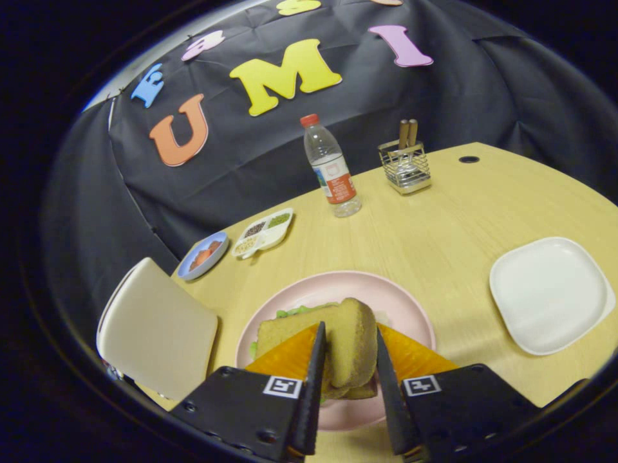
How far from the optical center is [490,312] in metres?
0.121

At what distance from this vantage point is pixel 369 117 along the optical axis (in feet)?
2.007

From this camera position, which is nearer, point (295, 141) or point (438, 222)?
point (438, 222)

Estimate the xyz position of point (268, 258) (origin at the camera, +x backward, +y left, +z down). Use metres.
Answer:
(-0.410, 0.082, 0.060)

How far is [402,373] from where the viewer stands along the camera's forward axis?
2.58 inches

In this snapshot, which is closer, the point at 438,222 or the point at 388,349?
the point at 388,349

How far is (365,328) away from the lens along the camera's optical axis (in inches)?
4.31

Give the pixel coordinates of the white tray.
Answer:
(548, 292)

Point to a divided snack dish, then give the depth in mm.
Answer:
[262,233], 501 mm

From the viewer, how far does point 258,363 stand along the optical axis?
0.086m

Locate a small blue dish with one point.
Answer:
(203, 254)

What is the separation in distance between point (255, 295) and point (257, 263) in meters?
0.100

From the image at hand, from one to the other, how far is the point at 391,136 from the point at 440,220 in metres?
0.534

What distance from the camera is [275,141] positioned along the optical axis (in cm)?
69.4

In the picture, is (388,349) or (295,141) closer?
(388,349)

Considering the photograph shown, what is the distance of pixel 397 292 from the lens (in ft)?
0.589

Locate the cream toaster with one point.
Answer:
[158, 325]

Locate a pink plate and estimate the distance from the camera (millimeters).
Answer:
[400,302], 174 millimeters

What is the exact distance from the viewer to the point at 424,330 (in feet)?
0.429

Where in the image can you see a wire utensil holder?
(405, 166)

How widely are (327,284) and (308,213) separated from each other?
1.030ft

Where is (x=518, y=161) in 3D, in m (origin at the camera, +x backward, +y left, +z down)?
(-0.303, -0.546, -0.236)

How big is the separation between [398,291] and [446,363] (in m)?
0.117
